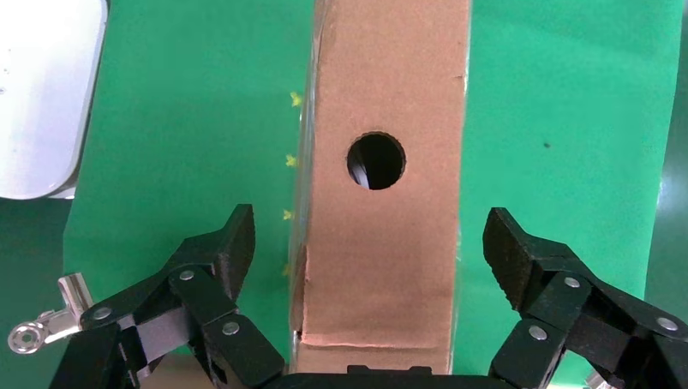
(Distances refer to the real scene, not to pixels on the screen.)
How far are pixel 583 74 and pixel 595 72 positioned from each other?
1.3cm

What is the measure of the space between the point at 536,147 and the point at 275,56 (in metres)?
0.277

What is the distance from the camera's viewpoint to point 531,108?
0.374m

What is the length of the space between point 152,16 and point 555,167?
427 millimetres

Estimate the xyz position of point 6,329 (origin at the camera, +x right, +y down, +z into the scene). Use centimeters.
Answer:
(-33.8, 13.5, 37.4)

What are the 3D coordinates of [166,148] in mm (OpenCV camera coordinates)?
(-175, -45, 369)

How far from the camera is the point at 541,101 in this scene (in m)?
0.374

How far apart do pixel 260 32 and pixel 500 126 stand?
0.257 m

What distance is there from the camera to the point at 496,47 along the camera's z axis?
0.374 m

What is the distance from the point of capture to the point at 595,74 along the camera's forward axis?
37.8 centimetres

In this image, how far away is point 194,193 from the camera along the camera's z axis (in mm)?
371

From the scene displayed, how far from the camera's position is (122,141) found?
1.196 feet

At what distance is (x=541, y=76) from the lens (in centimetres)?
37.5

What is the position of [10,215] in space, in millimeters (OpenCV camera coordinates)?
(-336, 21, 376)

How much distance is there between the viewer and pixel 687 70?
399 millimetres

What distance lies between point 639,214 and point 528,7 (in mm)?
243

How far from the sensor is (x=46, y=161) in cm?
36.8

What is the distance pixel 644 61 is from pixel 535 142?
0.148 meters
